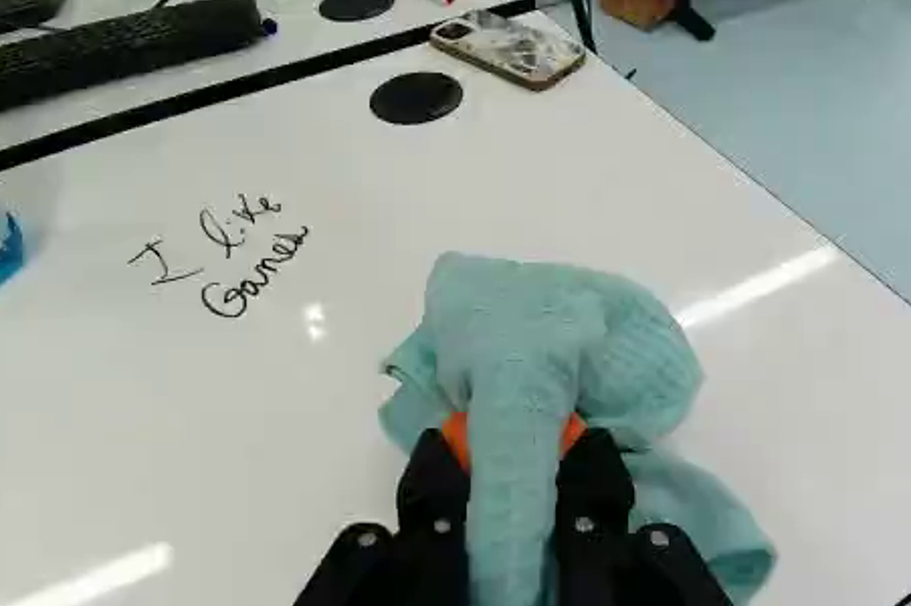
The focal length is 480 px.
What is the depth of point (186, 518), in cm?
24.8
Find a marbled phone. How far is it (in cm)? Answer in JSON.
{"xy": [508, 49], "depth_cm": 48.7}
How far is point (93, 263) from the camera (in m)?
0.356
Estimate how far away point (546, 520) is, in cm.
12.2
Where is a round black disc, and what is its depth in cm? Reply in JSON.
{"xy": [415, 99], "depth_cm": 45.8}
